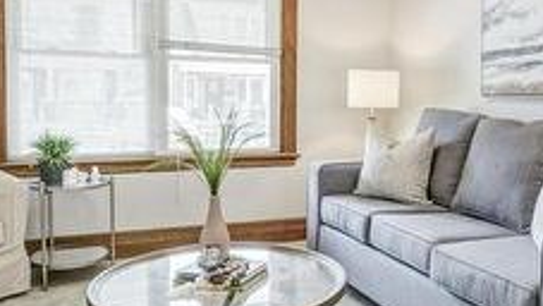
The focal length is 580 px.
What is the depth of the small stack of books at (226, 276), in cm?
216.0
